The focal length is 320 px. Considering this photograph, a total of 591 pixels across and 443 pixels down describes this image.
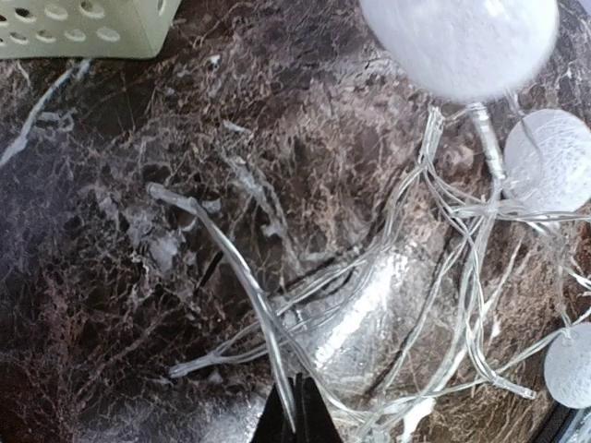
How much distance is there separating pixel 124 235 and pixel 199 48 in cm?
8.0

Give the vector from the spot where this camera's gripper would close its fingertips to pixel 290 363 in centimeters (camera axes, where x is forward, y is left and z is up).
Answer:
(2.1, 0.1, 0.0)

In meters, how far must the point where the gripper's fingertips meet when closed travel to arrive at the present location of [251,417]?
0.034

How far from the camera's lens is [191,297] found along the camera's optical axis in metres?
0.109

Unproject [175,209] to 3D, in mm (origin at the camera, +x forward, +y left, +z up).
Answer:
(110, 40, 5)

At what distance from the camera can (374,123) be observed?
12.3 cm

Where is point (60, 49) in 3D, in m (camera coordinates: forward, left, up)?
(0.093, 0.093, 0.071)

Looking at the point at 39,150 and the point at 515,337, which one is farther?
the point at 515,337

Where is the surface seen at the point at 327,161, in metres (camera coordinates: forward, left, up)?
(0.119, -0.015, 0.024)

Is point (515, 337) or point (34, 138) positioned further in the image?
point (515, 337)

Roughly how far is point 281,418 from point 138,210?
85 mm

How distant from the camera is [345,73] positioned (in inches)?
4.82

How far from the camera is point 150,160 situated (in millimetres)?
109

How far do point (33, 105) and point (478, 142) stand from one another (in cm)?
20.7

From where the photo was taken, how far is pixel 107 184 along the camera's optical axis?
10.6 centimetres

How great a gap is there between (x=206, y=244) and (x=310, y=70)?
0.081 metres

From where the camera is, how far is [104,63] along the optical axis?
4.21 inches

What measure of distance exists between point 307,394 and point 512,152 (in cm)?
13.3

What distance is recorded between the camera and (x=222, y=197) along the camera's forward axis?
113mm

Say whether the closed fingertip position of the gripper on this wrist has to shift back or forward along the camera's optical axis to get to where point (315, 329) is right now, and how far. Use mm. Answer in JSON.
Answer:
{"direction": "forward", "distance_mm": 23}

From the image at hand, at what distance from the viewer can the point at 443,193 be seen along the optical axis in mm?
127

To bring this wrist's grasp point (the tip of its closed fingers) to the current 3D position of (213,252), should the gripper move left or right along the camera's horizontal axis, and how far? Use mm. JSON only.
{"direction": "left", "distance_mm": 29}

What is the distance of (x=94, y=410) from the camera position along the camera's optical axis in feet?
0.328

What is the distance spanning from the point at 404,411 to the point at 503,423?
8.1 cm
